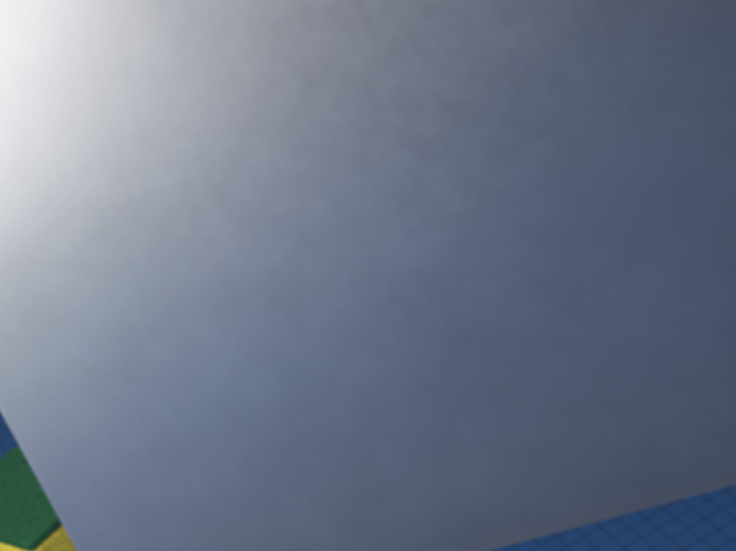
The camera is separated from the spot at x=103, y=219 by 423mm.
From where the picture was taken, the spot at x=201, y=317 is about 441mm away.
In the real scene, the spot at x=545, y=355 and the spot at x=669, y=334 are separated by 50mm, point to point.
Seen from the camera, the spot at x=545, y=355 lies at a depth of 449mm.
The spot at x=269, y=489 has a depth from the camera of 477mm.
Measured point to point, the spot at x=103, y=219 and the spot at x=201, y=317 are 56mm apart.
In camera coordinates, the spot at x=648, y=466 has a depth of 472mm.
